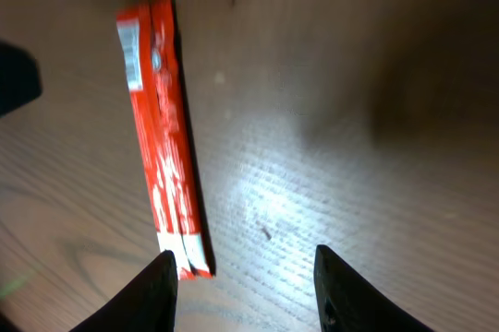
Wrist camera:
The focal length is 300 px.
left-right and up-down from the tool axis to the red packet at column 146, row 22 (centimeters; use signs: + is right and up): [-4.6, 7.4]
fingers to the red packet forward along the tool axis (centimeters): 8.9
